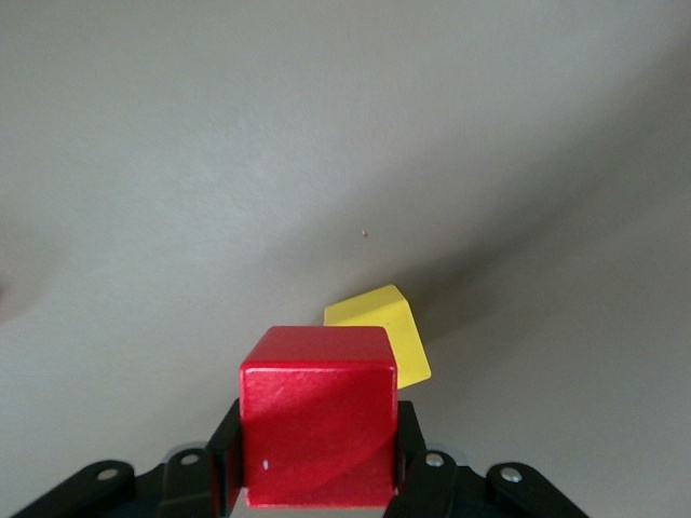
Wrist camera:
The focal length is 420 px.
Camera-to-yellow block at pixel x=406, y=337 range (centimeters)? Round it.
around 24 cm

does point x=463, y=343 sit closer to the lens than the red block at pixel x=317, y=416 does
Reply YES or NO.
NO

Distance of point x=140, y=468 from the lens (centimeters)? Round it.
around 30 cm

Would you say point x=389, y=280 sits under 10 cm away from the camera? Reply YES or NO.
NO

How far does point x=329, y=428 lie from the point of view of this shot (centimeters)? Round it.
around 13 cm

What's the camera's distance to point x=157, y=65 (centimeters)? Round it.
around 26 cm

